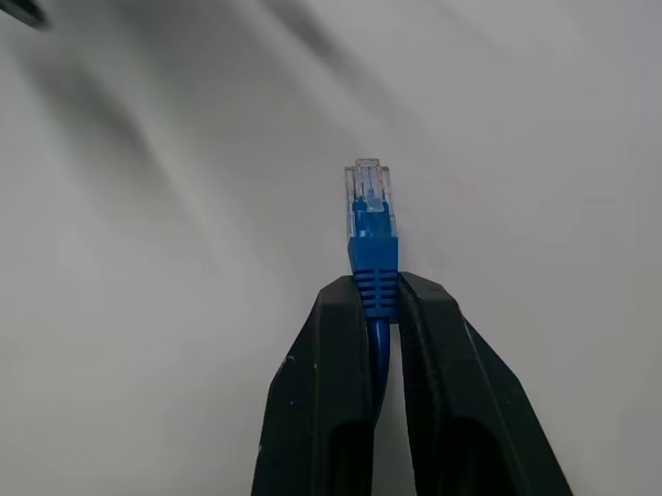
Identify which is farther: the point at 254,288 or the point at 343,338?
the point at 254,288

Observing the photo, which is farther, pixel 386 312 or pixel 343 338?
pixel 386 312

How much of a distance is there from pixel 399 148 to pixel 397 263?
6.3 centimetres

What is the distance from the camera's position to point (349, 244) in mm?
107

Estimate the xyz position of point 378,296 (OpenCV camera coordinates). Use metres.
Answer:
(0.011, 0.011, 0.096)

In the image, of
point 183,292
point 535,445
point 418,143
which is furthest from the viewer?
point 418,143

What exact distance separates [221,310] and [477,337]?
6.8 centimetres

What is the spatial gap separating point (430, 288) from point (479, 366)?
0.02 m

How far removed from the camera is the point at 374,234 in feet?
0.34

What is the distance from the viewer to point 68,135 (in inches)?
5.58

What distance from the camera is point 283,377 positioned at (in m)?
0.07

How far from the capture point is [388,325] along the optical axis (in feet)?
0.31

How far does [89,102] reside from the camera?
0.15m

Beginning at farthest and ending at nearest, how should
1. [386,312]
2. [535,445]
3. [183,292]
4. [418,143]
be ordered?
[418,143] > [183,292] > [386,312] > [535,445]

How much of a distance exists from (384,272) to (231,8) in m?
0.14

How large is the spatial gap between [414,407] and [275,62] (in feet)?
0.46

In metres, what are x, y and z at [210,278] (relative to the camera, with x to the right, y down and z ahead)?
(-0.033, 0.008, 0.120)

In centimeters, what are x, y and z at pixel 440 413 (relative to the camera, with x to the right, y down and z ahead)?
(1.5, 2.3, 6.1)

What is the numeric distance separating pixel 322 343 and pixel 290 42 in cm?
14.4

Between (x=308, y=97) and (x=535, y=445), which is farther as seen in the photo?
(x=308, y=97)

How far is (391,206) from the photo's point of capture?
10.8cm

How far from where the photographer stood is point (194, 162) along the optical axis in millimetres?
140

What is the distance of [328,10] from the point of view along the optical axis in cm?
18.5
